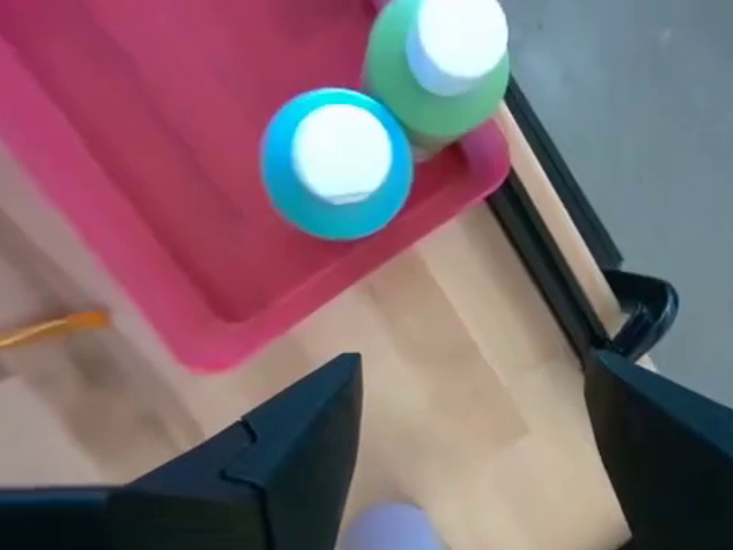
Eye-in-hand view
To centre the pink tray at x=130, y=90 in the photo, should the pink tray at x=130, y=90 be slid right or left, as seen from the camera? Right.
Moving the pink tray at x=130, y=90 which way, left or right, would make it more off-centre in the picture? Left.
If objects in the photo were listed from top to bottom, which of the blue bottle at x=335, y=160 or the green bottle at x=436, y=72 would come earlier? The green bottle.
